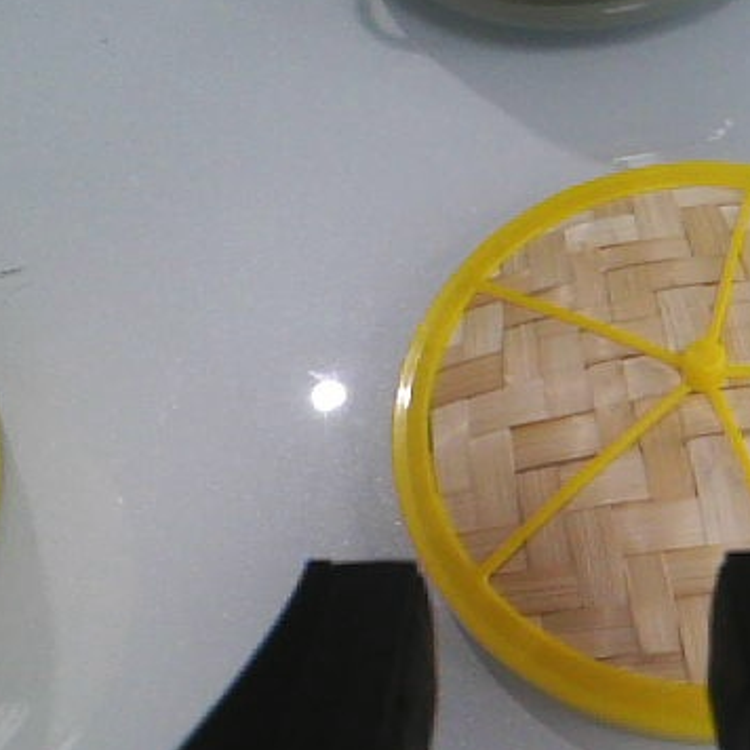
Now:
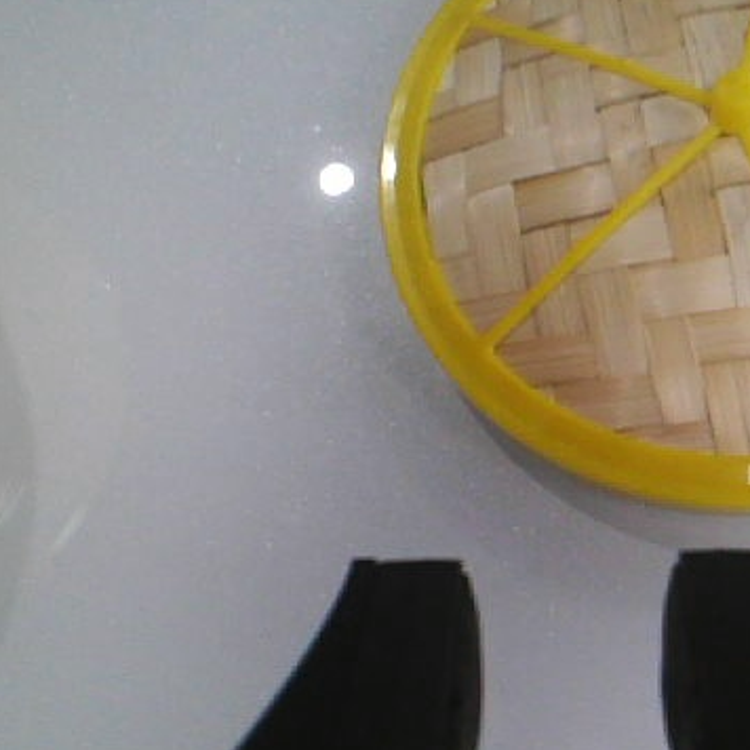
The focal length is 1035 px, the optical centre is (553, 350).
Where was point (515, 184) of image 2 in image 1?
[512, 429]
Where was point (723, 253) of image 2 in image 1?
[694, 496]
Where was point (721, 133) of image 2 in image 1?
[691, 391]
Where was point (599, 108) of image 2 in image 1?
[587, 365]
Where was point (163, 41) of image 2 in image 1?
[205, 293]
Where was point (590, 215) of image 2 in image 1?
[578, 459]
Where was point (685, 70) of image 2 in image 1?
[660, 335]
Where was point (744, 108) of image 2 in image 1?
[711, 370]
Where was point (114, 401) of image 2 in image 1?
[134, 620]
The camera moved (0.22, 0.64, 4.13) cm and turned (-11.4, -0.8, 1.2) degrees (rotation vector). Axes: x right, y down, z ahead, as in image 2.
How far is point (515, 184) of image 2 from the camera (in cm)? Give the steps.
In image 1: (512, 429)
Lens distortion: small
Corrected for the turn = (512, 429) rotated by (11.4, 0.8, -1.2) degrees = (526, 223)
Disparity in y = 223 - 184 = 39 px
Pixels from centre = 223 - 350 = -127 px
Depth = (focal length * move down - pixels from centre * move ahead) / disparity = (1035 * 0.64 - (-127) * 4.13) / 39 = (662.4 - (-524.51)) / 39 = 1186.91 / 39 = 30.4 cm
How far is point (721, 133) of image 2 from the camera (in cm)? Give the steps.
In image 1: (691, 391)
Lens distortion: small
Corrected for the turn = (691, 391) rotated by (11.4, 0.8, -1.2) degrees = (706, 180)
Disparity in y = 180 - 133 = 47 px
Pixels from centre = 180 - 350 = -170 px
Depth = (focal length * move down - pixels from centre * move ahead) / disparity = (1035 * 0.64 - (-170) * 4.13) / 47 = (662.4 - (-702.1)) / 47 = 1364.5 / 47 = 29.0 cm
